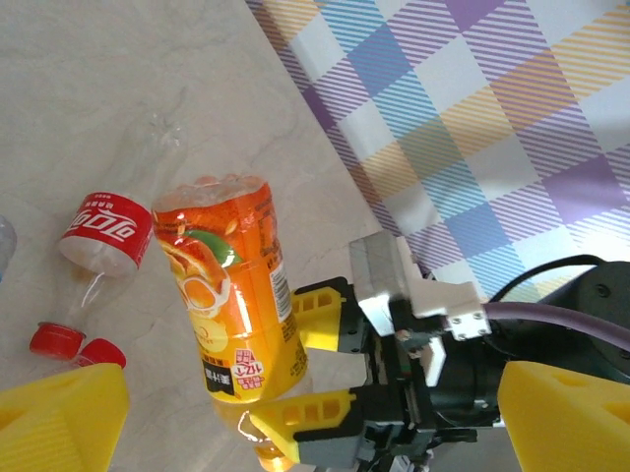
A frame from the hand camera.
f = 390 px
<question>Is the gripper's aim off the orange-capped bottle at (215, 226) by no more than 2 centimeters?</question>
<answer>no</answer>
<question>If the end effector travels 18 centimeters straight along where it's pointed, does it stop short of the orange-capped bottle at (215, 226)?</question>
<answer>no</answer>
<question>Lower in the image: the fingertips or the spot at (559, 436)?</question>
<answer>the spot at (559, 436)</answer>
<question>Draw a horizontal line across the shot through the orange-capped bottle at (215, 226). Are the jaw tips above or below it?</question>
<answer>below</answer>
